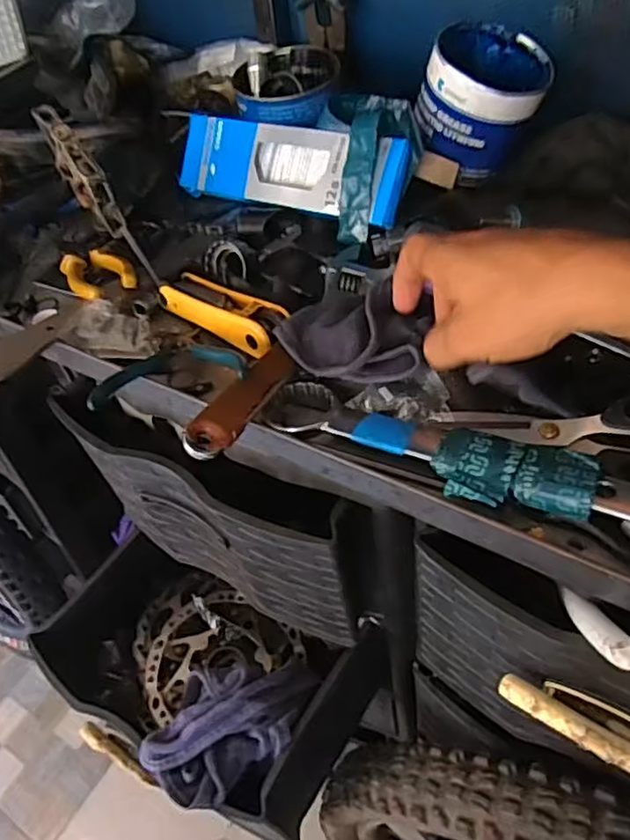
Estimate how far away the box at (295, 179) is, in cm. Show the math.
Edges: (186, 147), (405, 186)
True size ≈ 19.8 cm
Size in the image = √((405 - 186)² + (186 - 147)²) = 222 px
Focal length ≈ 640 px
Depth = focal length · true size / size in the image = 640 · 19.8 / 222 = 57.1 cm
